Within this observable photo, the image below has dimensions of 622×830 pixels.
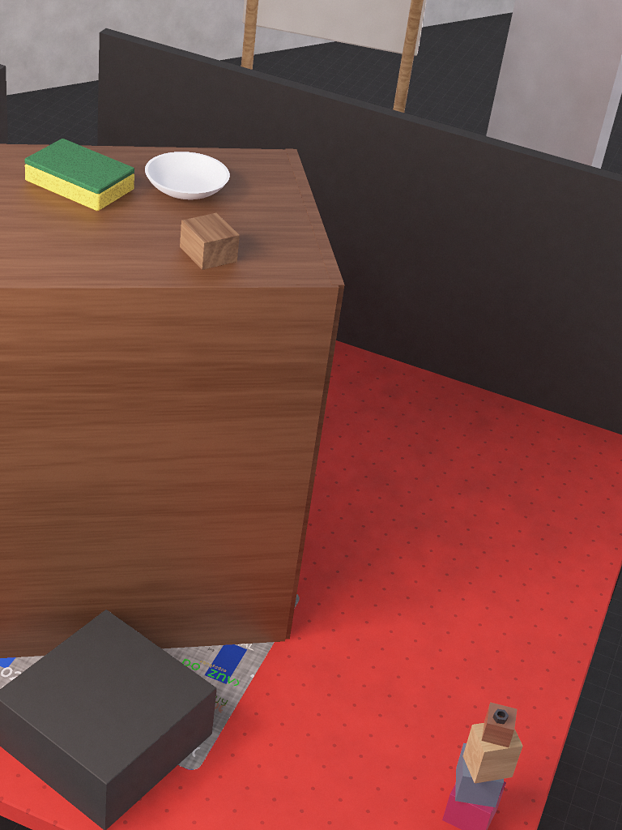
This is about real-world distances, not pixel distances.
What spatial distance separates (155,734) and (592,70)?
2.811m

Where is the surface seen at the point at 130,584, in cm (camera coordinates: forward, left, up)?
(149.6, 20.1, -19.0)

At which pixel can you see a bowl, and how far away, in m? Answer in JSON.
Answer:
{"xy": [187, 174], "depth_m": 1.420}

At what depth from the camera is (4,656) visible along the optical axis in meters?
1.533

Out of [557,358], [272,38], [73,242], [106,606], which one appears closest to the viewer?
[73,242]

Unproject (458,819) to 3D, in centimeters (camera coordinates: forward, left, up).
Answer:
(141.7, -15.7, -42.8)

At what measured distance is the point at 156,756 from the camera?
4.563 ft

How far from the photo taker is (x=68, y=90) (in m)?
4.221

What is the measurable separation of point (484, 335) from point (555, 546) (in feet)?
1.198

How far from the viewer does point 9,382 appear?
1.292 metres

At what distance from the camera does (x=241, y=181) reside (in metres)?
1.430

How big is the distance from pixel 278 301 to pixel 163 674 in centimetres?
43.7

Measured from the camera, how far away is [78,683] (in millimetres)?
1417

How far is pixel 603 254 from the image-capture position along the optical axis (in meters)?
1.848

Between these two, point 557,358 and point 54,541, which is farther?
point 557,358

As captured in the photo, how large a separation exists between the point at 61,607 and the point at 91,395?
303 millimetres

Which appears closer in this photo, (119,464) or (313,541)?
(119,464)

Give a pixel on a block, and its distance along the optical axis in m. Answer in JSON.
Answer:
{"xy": [497, 729], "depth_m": 1.329}

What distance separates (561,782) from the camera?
2345 millimetres
